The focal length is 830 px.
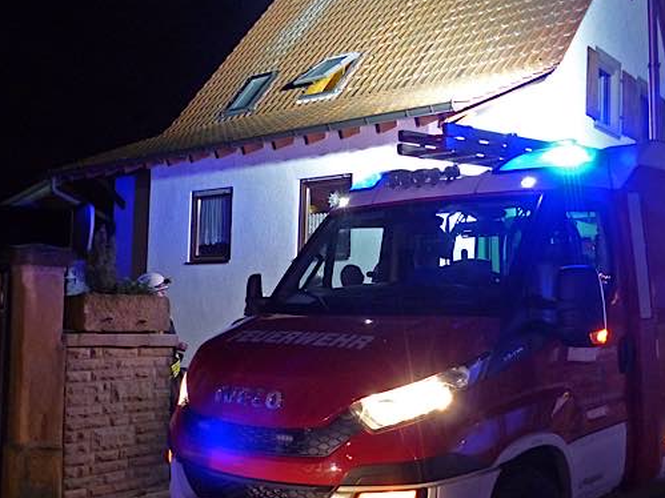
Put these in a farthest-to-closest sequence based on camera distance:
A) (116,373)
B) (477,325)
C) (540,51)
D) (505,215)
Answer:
(540,51)
(116,373)
(505,215)
(477,325)

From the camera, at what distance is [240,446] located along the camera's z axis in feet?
13.5

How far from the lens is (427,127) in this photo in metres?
11.3

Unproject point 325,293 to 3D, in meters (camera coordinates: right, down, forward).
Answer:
(-0.04, 0.27, 5.11)

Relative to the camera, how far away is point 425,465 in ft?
12.2

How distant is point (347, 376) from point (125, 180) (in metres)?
13.8

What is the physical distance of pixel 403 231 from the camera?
17.6 feet

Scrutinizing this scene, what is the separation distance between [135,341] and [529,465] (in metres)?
3.94

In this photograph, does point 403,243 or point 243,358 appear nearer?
point 243,358

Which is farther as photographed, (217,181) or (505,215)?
(217,181)

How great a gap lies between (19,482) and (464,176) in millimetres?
4079

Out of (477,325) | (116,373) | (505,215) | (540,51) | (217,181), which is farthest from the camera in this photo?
(217,181)

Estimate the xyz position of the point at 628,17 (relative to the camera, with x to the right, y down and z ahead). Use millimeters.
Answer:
(5183, -4054, 14404)

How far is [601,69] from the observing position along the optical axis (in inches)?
526

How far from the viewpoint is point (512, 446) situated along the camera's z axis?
13.2ft

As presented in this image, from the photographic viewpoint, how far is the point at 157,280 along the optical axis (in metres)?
7.75

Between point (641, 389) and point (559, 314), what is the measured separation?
1.15 m

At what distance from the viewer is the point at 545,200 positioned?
188 inches

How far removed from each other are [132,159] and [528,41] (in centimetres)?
712

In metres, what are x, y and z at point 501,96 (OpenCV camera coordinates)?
(2.23, -2.01, 10.92)

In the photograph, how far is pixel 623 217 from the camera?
5.06 meters

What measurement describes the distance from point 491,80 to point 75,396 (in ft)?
23.7

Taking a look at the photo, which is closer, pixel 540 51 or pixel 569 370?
pixel 569 370
